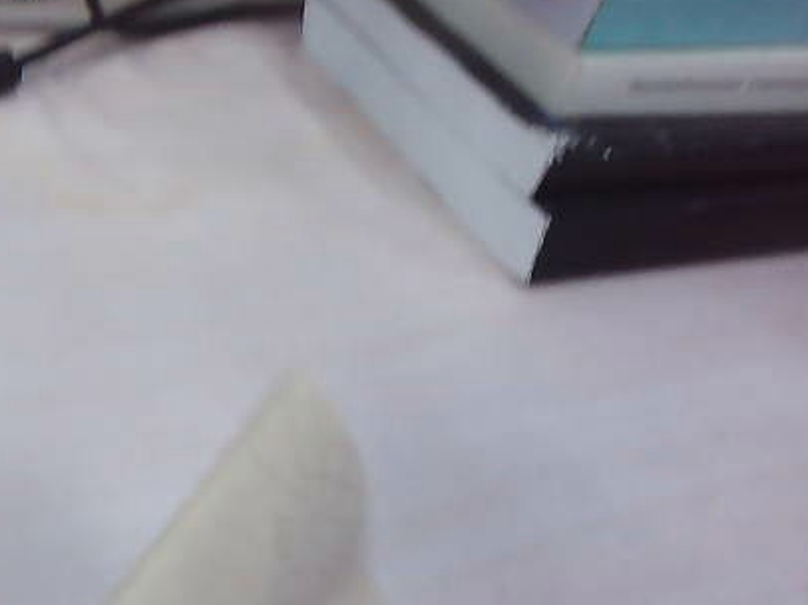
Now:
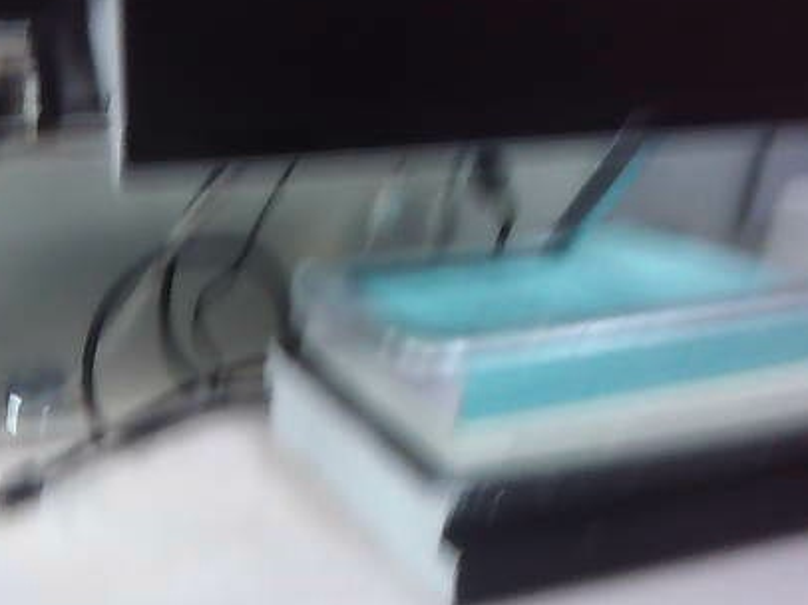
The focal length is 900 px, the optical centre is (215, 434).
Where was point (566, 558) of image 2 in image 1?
[656, 236]
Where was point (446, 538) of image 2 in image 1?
[535, 198]
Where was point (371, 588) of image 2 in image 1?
[425, 249]
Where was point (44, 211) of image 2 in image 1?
out of view
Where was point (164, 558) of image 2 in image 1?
[179, 187]
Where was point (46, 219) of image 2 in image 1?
out of view
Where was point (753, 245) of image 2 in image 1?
out of view
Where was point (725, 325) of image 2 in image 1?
out of view
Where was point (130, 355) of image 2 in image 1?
out of view
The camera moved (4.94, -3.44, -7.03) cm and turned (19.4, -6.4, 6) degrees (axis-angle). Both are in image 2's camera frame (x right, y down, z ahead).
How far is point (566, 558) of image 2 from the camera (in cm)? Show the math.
In image 1: (656, 236)
Lens distortion: small
With the camera's turn undone = (656, 236) rotated by (-19.4, 6.4, -6) degrees = (767, 489)
Shift in x = 767 - 566 = 201 px
Pixels from centre = 767 - 215 = 552 px
Depth = (focal length * move right - pixels from centre * move ahead) / shift = (900 * 4.94 - 552 * (-7.03)) / 201 = (4446 - (-3880.56)) / 201 = 8326.56 / 201 = 41.4 cm
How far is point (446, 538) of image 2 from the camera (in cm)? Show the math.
In image 1: (535, 198)
Lens distortion: small
With the camera's turn undone = (535, 198) rotated by (-19.4, 6.4, -6) degrees = (629, 467)
Shift in x = 629 - 446 = 183 px
Pixels from centre = 629 - 215 = 414 px
Depth = (focal length * move right - pixels from centre * move ahead) / shift = (900 * 4.94 - 414 * (-7.03)) / 183 = (4446 - (-2910.42)) / 183 = 7356.42 / 183 = 40.2 cm
